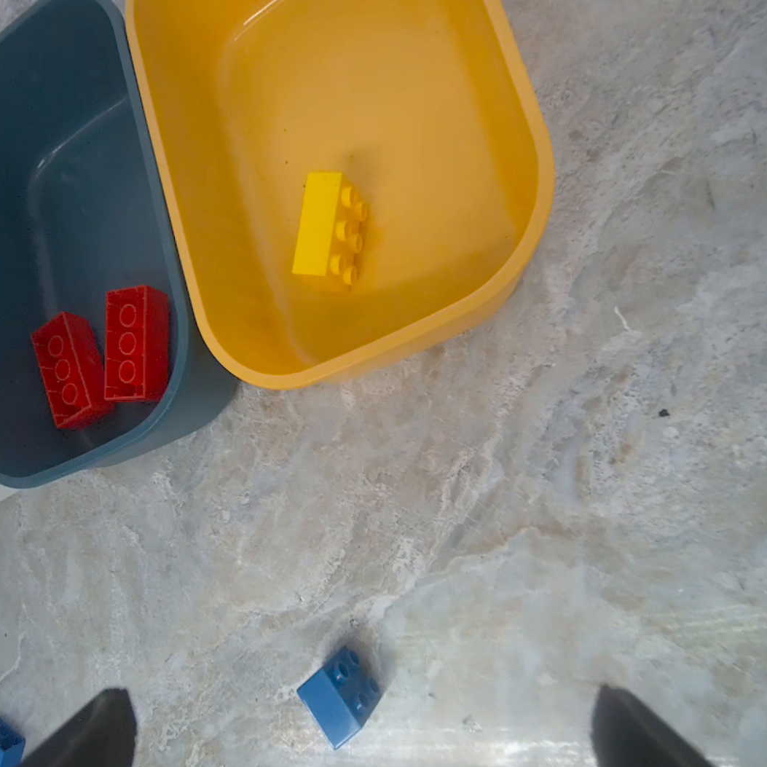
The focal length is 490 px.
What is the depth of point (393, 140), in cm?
26.5
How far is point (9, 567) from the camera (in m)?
0.357
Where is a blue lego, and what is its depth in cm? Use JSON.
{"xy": [340, 693], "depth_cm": 23.5}
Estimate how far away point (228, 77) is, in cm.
29.7
